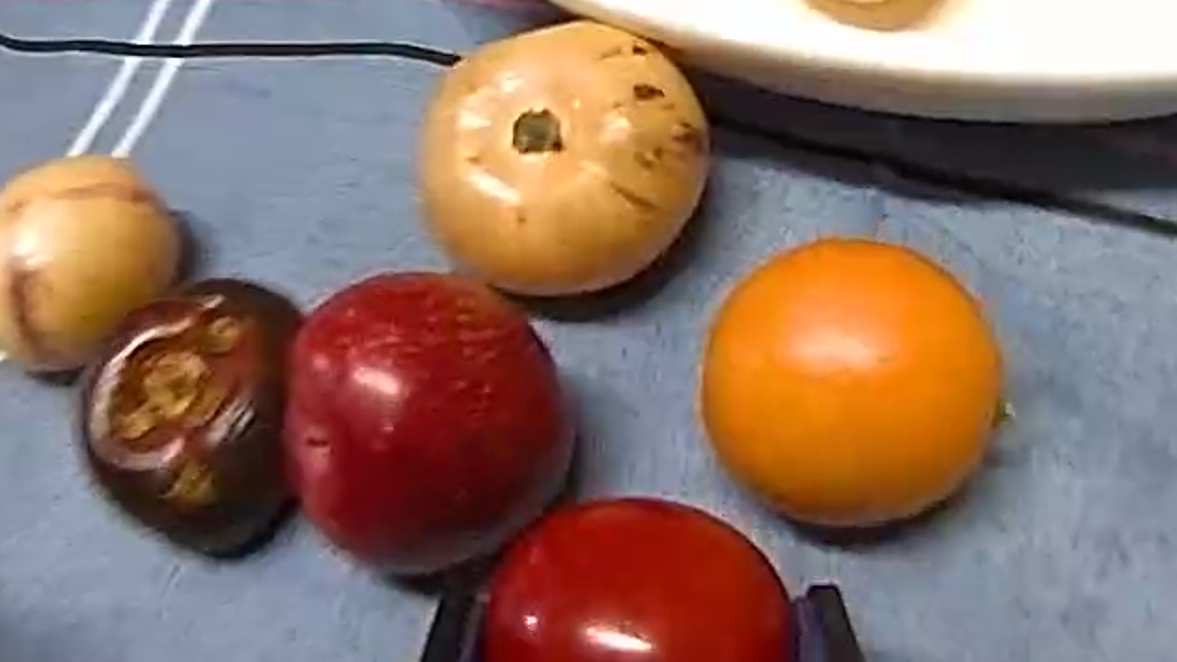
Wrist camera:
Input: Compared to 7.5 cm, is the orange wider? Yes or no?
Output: no
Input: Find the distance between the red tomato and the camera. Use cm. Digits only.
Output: 10.5
